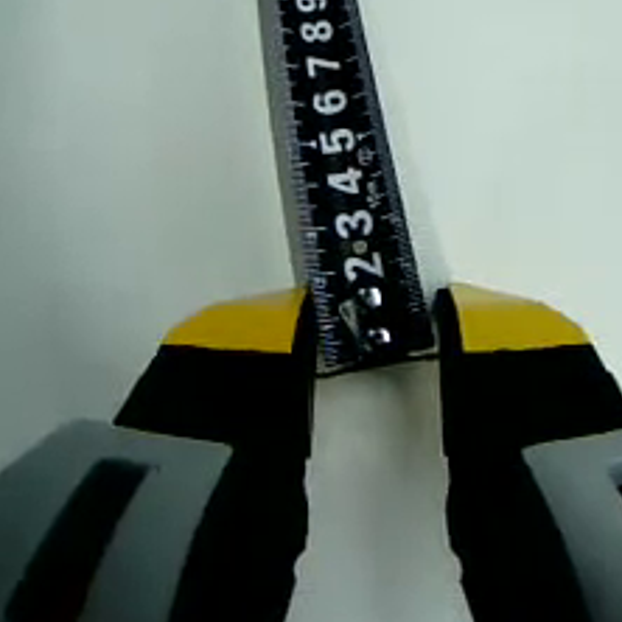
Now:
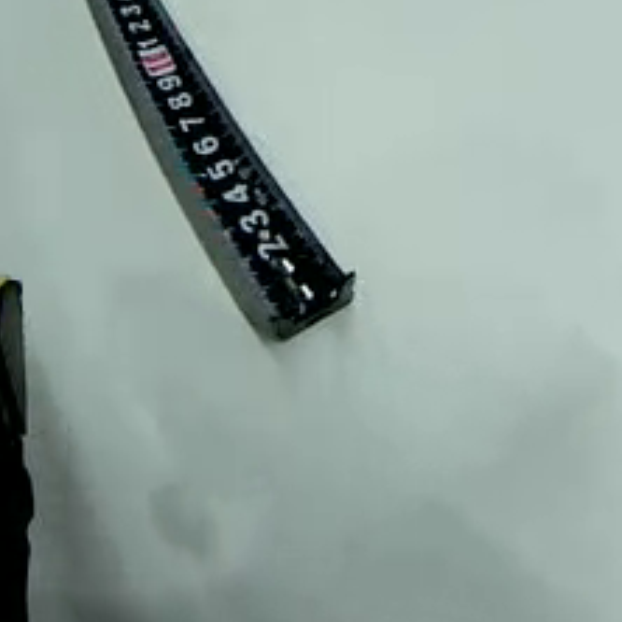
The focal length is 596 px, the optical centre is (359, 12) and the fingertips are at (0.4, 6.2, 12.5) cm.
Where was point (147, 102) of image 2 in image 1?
[275, 18]
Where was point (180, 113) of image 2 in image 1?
[312, 48]
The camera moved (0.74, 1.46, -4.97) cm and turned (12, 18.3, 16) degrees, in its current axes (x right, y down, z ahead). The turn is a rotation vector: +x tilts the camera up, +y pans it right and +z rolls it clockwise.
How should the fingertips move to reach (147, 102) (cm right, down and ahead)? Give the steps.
Match in image 1: (275, 18)
Lens distortion: small
With the camera's turn undone = (275, 18) rotated by (-12, -18.3, -16) degrees = (85, 207)
Parallax in y = 207 − 102 = 105 px
Pixels from centre = 207 − 12 = 195 px
Depth = (focal length × move down − pixels from centre × move ahead) ÷ parallax = (596 × 1.46 − 195 × (-4.97)) ÷ 105 = (870.16 − (-969.15)) ÷ 105 = 1839.31 ÷ 105 = 17.5 cm
Right of the camera ≈ -6.6 cm
Down from the camera ≈ 2.8 cm
From the fingertips = (right, down, depth) − fingertips = (-6.6, 2.8, 17.5) − (0.4, 6.2, 12.5) = (-7.0, -3.4, 5.0) cm
Is that point where the fingertips would close? no
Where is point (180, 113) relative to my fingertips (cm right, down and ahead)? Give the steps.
Match in image 1: (312, 48)
Lens distortion: small
With the camera's turn undone = (312, 48) rotated by (-12, -18.3, -16) degrees = (137, 226)
Parallax in y = 226 − 113 = 113 px
Pixels from centre = 226 − 12 = 214 px
Depth = (focal length × move down − pixels from centre × move ahead) ÷ parallax = (596 × 1.46 − 214 × (-4.97)) ÷ 113 = (870.16 − (-1063.58)) ÷ 113 = 1933.74 ÷ 113 = 17.1 cm
Right of the camera ≈ -5.4 cm
Down from the camera ≈ 3.0 cm
From the fingertips = (right, down, depth) − fingertips = (-5.4, 3.0, 17.1) − (0.4, 6.2, 12.5) = (-5.8, -3.2, 4.6) cm
Is that point where the fingertips would close? no
